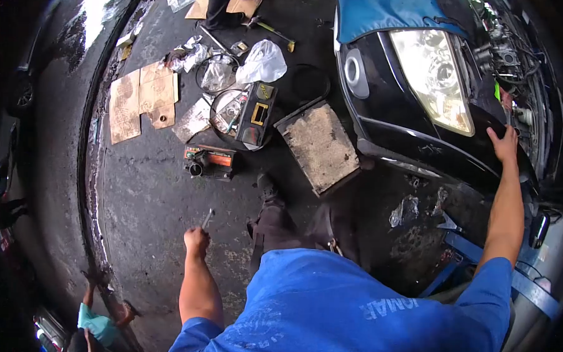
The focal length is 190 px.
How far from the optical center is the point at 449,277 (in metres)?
1.471

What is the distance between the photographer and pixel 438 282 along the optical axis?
58.69 inches

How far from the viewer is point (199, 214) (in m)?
1.278

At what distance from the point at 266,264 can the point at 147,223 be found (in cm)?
134.8

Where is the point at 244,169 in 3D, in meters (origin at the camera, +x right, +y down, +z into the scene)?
(-0.248, -0.044, 1.277)

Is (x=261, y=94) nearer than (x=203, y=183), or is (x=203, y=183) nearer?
(x=261, y=94)

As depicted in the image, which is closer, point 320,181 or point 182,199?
point 320,181

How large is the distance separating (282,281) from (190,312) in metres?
0.221

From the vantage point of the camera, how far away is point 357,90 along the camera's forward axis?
60.8 cm

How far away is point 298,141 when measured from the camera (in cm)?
104.9

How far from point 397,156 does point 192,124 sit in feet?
3.994

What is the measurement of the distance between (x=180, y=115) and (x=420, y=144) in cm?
139.1

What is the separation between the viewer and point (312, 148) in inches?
41.96

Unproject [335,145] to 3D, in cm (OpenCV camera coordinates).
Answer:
(31.3, -18.0, 108.5)

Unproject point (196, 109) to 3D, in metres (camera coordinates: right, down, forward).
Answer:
(-0.563, -0.444, 1.136)

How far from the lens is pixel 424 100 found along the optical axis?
42.8 cm

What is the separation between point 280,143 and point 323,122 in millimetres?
428

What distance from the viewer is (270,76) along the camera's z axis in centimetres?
103.6

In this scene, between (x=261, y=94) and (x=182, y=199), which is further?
(x=182, y=199)

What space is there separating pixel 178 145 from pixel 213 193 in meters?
0.416

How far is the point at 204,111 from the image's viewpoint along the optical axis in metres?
1.146
